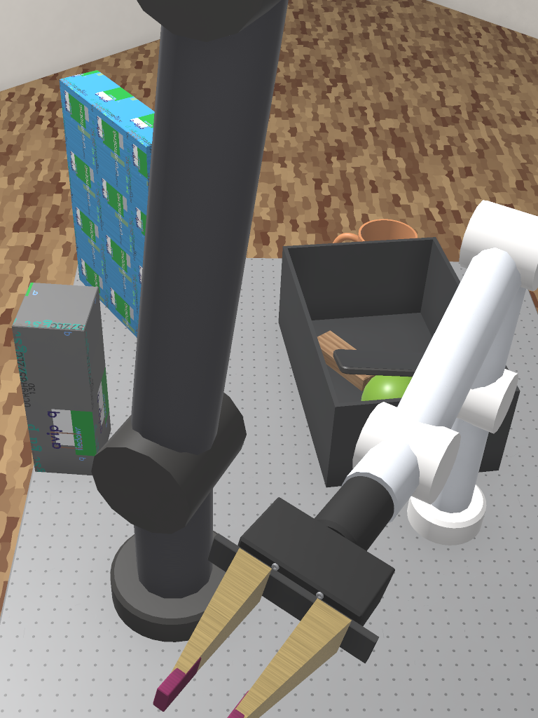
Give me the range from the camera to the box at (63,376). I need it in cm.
98.4 centimeters
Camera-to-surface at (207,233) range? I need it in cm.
64.2 centimeters
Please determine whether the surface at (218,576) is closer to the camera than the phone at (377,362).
yes
